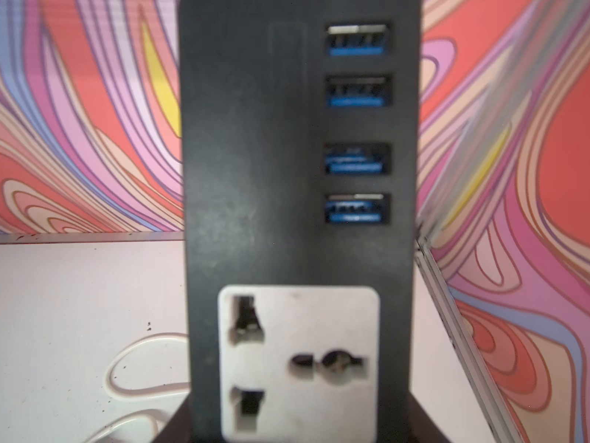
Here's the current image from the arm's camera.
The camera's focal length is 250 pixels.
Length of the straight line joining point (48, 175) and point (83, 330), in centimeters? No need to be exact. 25
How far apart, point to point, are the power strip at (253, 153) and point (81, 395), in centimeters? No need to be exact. 42
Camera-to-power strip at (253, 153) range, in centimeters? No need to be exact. 6
